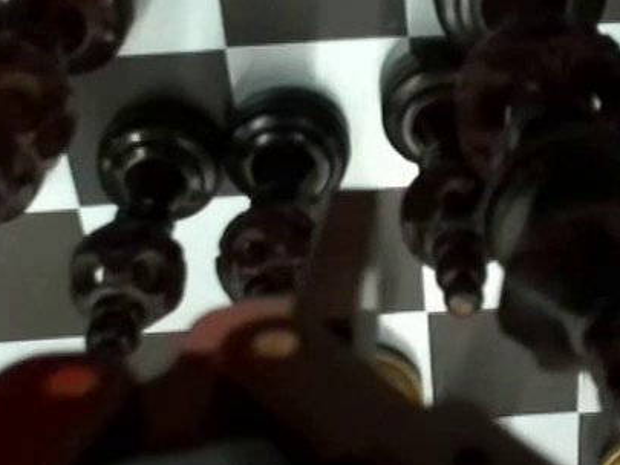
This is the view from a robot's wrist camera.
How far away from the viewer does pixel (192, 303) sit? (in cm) It's about 28.7 cm away.
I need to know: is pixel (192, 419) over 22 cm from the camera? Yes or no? No.
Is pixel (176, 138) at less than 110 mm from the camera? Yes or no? No.
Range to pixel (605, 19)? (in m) I'd estimate 0.232 m.
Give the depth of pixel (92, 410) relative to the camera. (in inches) Pixel (92, 410) sits about 4.2 in away.
